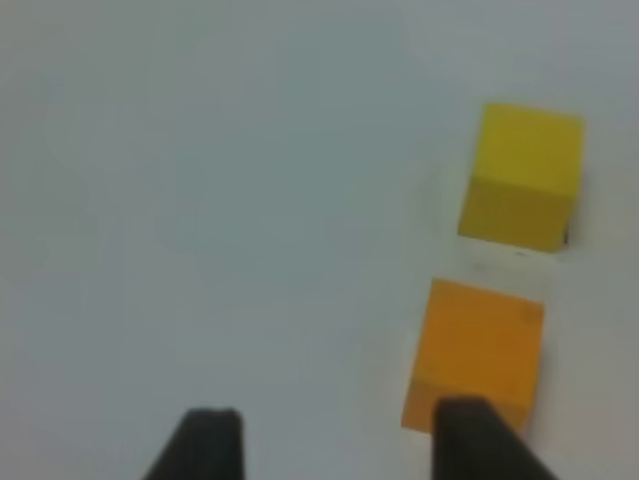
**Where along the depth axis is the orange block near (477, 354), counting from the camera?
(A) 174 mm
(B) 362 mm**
B

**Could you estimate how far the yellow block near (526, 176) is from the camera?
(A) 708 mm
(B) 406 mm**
B

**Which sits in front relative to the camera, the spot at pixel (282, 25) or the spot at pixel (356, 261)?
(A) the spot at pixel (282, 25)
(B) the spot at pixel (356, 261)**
B

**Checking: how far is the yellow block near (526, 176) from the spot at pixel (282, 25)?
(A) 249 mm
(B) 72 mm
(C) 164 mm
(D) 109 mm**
C

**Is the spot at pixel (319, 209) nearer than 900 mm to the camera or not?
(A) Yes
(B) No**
A

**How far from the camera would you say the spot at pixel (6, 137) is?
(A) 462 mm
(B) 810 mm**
A

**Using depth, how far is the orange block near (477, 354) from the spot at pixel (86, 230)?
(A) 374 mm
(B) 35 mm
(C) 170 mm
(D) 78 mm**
C

